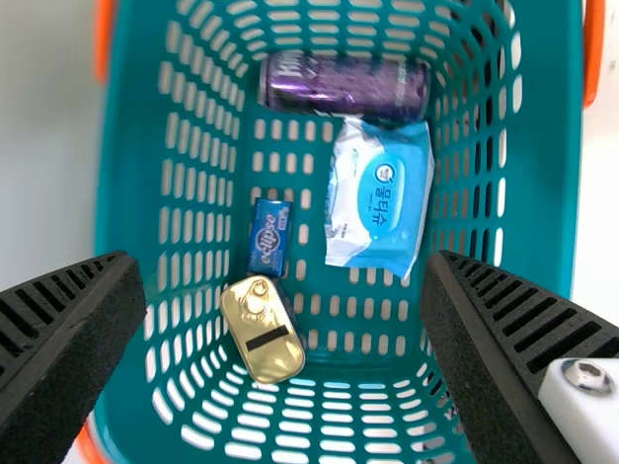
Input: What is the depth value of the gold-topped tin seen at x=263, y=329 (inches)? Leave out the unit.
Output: 14.1
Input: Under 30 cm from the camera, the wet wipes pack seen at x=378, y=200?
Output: No.
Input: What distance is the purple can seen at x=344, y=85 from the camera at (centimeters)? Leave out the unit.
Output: 35.4
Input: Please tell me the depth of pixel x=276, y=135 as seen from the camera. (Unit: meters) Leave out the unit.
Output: 0.408
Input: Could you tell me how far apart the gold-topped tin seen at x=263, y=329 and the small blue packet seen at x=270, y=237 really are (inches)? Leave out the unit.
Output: 3.5
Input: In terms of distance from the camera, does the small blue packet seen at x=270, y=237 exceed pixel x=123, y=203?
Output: Yes.
